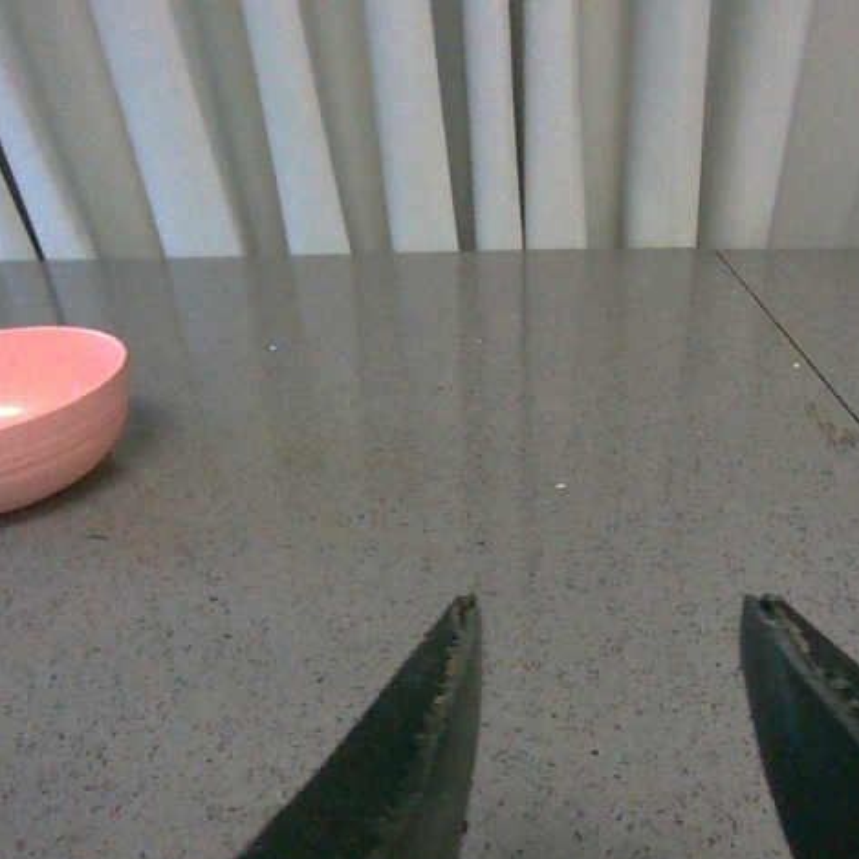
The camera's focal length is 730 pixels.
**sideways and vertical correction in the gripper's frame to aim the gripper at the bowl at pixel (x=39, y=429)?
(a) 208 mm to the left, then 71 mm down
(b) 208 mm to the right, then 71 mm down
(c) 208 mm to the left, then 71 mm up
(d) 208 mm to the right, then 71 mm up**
(a)

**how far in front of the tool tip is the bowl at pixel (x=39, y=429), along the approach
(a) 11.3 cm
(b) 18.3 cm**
(b)

